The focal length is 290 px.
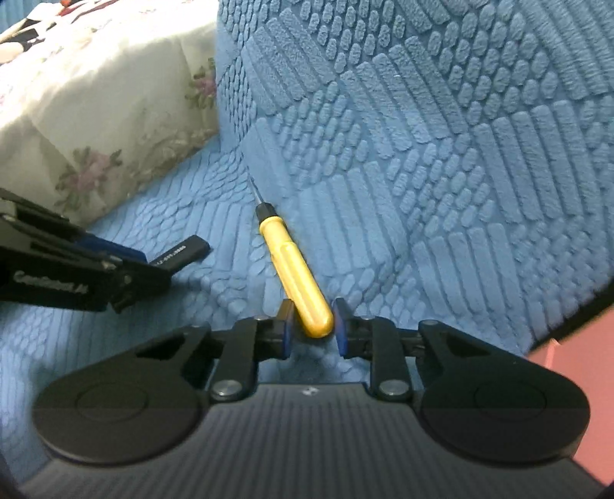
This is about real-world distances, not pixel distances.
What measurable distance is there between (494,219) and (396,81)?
8.5 cm

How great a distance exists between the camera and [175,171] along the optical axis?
0.235 m

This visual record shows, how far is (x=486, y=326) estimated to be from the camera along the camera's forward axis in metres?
0.128

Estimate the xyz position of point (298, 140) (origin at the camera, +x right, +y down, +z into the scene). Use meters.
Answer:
(-0.009, -0.067, 0.172)

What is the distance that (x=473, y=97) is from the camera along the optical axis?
0.339ft

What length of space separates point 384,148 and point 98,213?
0.231 meters

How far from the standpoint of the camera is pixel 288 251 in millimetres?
161

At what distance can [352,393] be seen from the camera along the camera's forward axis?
0.185 feet

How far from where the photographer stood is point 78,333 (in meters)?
0.139

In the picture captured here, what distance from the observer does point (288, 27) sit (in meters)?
0.144

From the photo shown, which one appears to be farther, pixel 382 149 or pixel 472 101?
pixel 382 149

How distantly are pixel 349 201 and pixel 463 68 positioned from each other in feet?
0.319

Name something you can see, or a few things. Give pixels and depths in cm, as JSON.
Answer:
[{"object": "yellow screwdriver", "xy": [296, 273], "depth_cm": 14.8}]

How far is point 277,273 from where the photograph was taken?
0.573ft

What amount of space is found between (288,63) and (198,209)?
12.6 cm

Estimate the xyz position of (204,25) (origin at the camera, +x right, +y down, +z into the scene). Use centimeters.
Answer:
(-9.6, -19.5, 18.2)

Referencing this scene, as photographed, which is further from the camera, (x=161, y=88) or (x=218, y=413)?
(x=161, y=88)

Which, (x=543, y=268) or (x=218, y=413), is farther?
(x=543, y=268)
